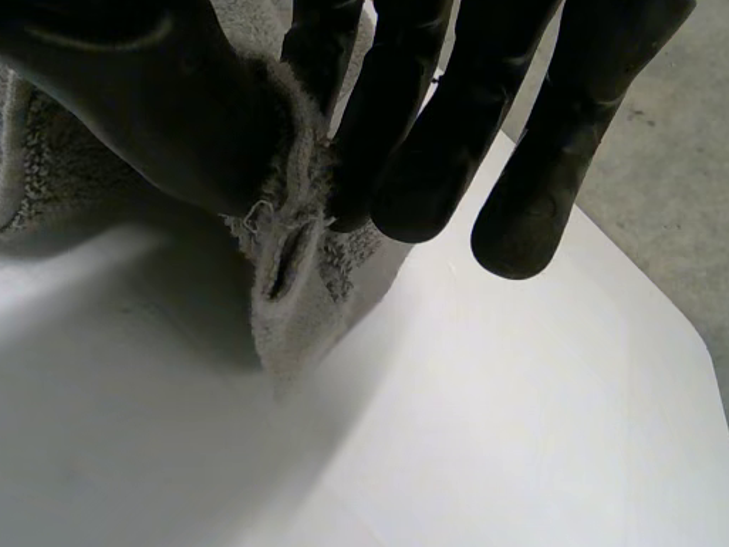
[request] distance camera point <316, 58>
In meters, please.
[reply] ~0.137 meters
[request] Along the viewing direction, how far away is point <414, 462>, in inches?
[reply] ~8.3 inches
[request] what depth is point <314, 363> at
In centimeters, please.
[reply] ~21.0 centimeters
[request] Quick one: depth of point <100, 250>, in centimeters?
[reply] ~17.9 centimeters
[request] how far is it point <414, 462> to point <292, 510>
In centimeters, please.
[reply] ~6.0 centimeters
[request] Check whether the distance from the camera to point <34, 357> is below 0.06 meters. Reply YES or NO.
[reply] NO
